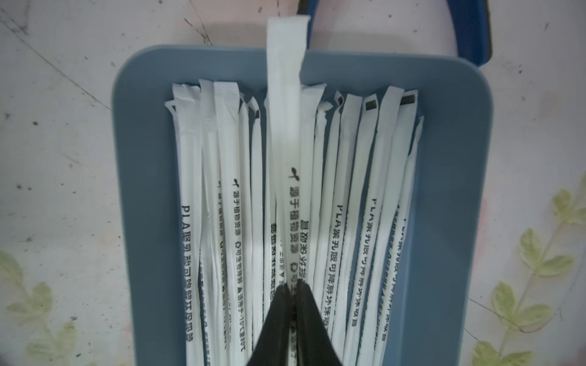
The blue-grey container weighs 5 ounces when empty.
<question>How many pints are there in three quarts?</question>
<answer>Six pints</answer>
<question>What is the distance between the camera and the storage box at [139, 159]? Round it. Tell me briefly.</question>
<answer>0.11 m, roughly.</answer>
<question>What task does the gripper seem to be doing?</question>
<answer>It seems to be picking up a paper-wrapped straw from a container or putting one into it.</answer>
<question>Which one is closer up, the surface at [497, 90] or the surface at [489, 122]? Tell me briefly.</question>
<answer>Going with the surface at [489, 122].</answer>
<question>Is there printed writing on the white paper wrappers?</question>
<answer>Yes, the white wrappers have printed writing on them.</answer>
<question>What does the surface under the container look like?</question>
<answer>It is a pale surface with a printed pattern of green leaves.</answer>
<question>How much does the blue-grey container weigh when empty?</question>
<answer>It weighs 5 ounces when empty.</answer>
